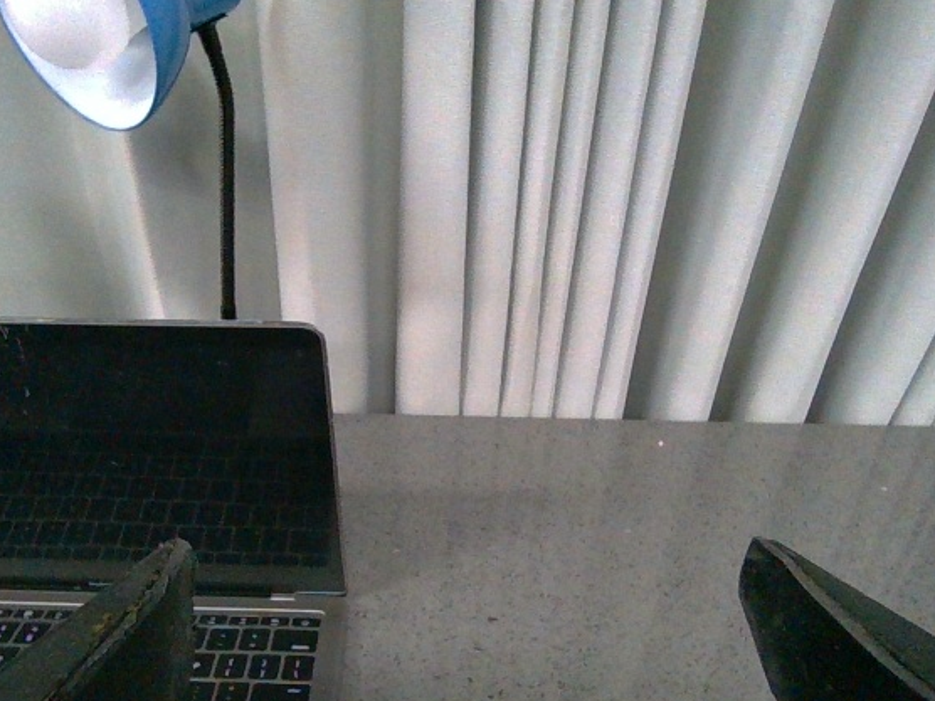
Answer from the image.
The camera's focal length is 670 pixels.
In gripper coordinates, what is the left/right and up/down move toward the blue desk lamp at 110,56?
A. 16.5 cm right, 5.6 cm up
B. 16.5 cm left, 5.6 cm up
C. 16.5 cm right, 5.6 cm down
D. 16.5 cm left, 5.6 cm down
B
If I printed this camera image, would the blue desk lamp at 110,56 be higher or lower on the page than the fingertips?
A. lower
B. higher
B
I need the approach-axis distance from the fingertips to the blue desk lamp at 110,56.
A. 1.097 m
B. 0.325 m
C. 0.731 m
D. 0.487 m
B
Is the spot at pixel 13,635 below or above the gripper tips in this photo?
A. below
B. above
A
